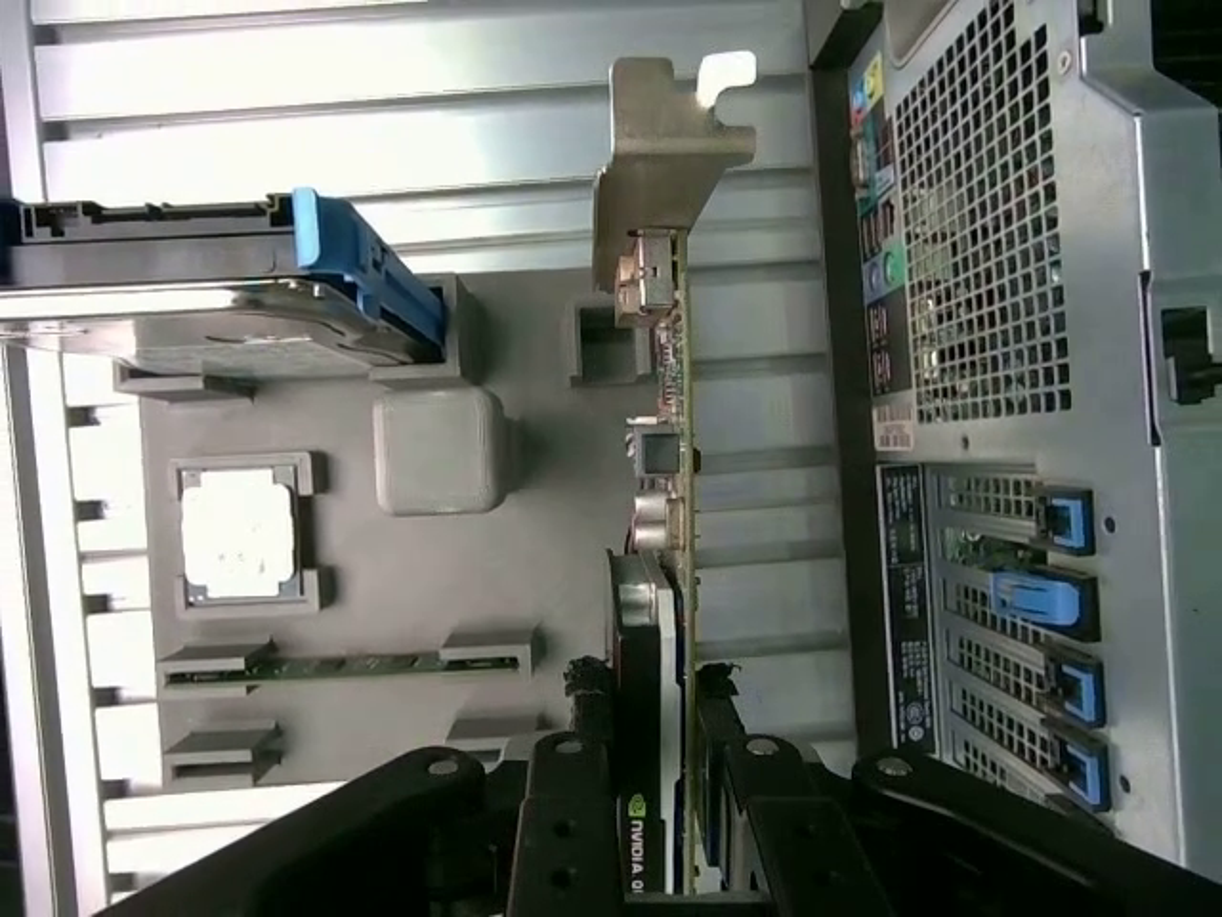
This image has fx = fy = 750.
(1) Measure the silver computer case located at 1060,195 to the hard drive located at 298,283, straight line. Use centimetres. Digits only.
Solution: 17.7
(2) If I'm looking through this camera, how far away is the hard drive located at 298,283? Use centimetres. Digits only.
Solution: 16.5
